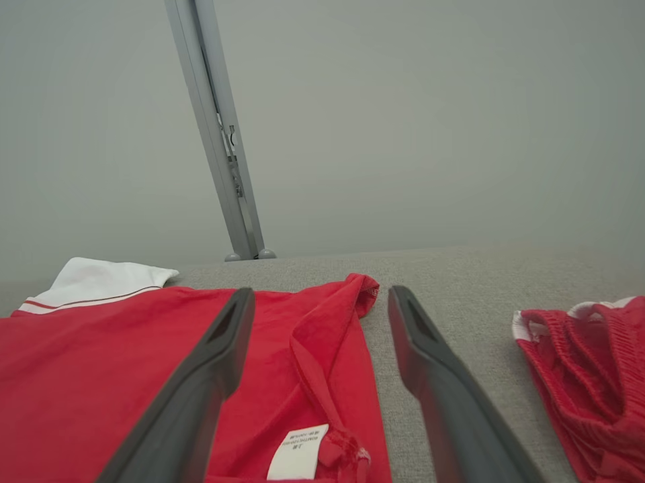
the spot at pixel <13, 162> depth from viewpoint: 27.2 inches
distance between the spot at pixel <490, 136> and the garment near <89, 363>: 26.3 inches
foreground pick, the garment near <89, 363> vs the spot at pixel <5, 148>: the garment near <89, 363>
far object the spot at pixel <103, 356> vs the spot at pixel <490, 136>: the spot at pixel <490, 136>
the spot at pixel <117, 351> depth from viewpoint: 10.6 inches
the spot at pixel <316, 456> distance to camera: 6.0 inches
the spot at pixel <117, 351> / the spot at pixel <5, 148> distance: 27.8 inches
